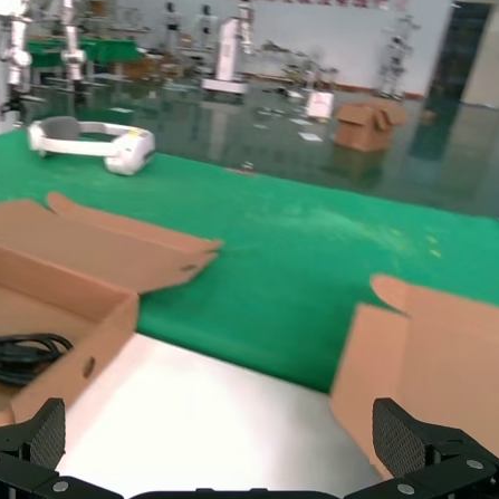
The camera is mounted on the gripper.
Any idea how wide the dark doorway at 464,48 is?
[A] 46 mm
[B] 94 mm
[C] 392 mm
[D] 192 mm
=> C
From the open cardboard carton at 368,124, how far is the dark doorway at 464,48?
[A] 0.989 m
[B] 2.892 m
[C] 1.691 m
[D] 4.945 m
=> B
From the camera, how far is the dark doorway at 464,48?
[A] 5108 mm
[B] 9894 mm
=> A
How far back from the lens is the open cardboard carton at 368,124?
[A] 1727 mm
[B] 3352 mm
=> B
